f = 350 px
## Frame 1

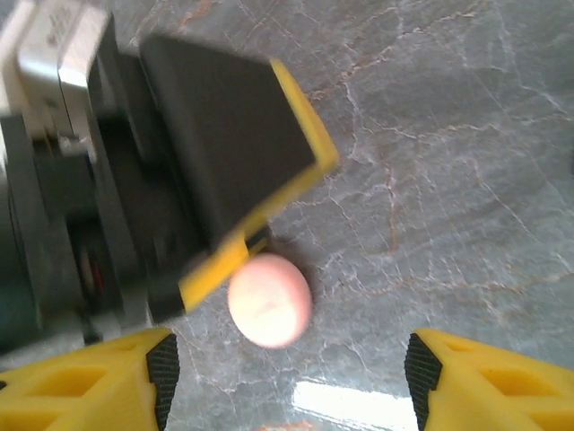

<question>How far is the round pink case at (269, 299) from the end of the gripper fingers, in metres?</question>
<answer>0.090 meters.</answer>
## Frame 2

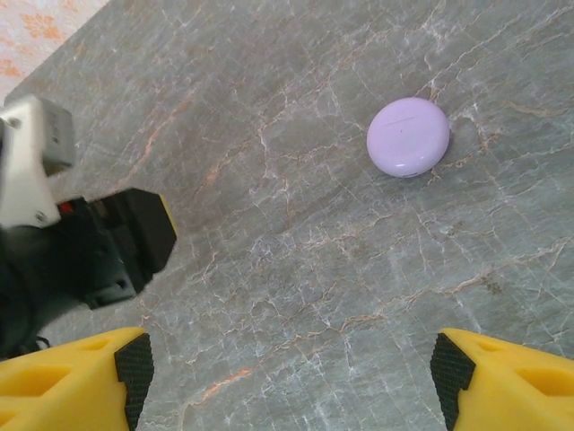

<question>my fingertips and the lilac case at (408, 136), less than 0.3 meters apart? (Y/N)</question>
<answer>Y.</answer>
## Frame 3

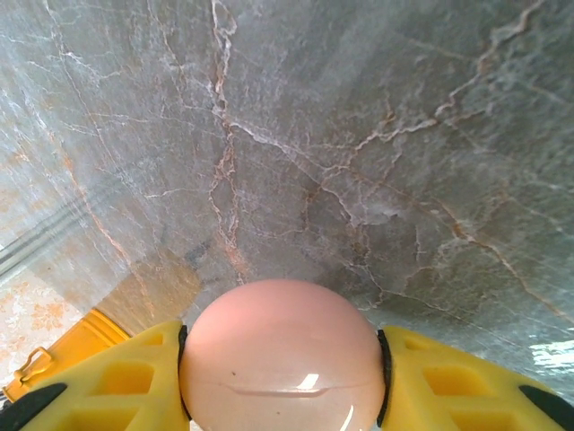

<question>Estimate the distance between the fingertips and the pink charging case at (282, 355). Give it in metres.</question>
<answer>0.020 meters.</answer>
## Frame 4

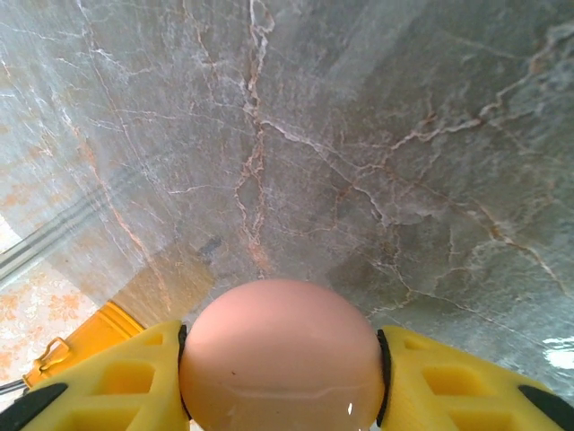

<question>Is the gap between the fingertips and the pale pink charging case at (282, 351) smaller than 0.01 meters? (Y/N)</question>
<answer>N.</answer>
